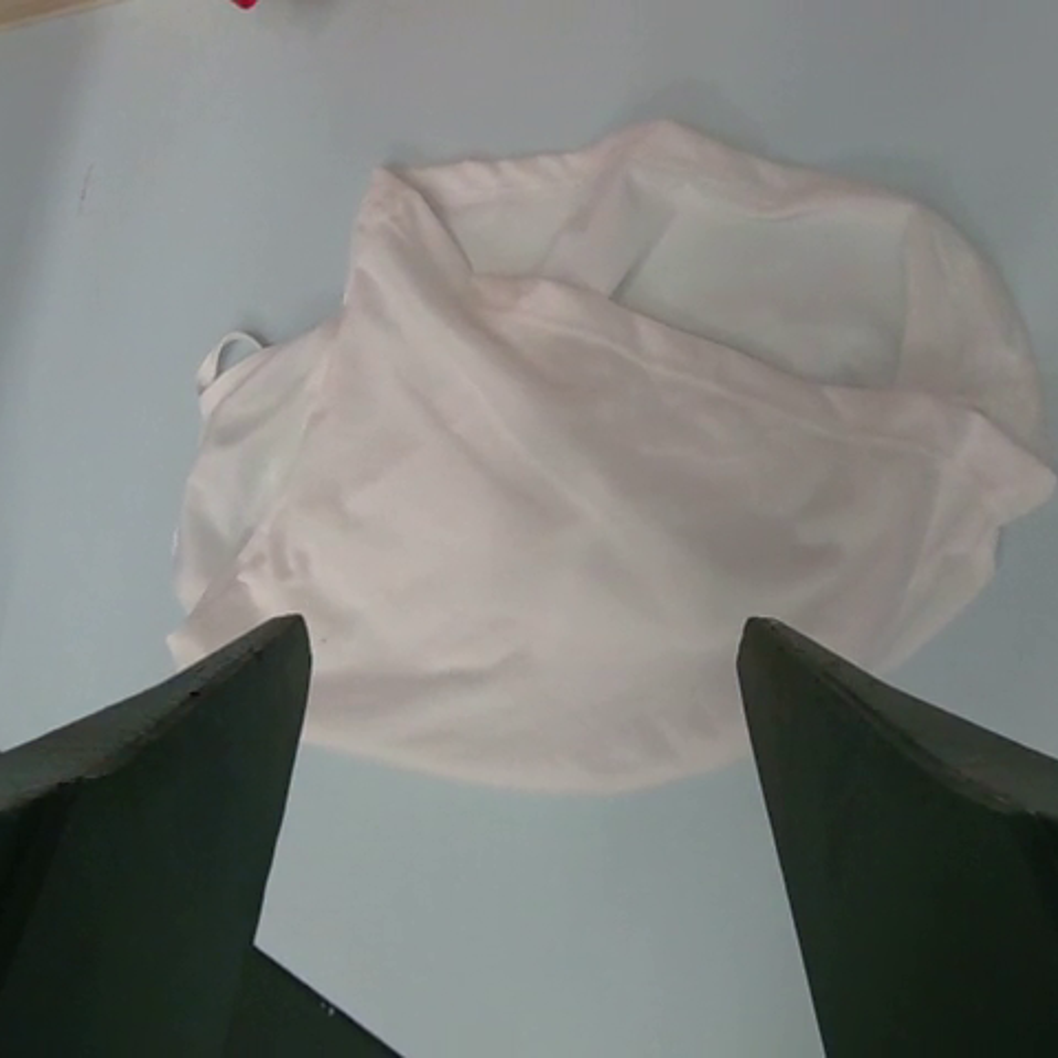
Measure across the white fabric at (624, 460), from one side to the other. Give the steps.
Physical span ≈ 24.5 cm
Edge pixels: (567, 790), (682, 128)
Span in the image = √((682 - 567)² + (790 - 128)²) = 672 px
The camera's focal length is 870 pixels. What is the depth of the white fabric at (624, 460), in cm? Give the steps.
Depth = focal length × physical span / span in the image = 870 × 24.5 / 672 = 31.7 cm
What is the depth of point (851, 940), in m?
0.100
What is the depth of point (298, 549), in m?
0.364
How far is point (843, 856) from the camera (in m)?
0.103
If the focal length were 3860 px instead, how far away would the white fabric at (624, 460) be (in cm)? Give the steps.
Depth = focal length × physical span / span in the image = 3860 × 24.5 / 672 = 140.7 cm
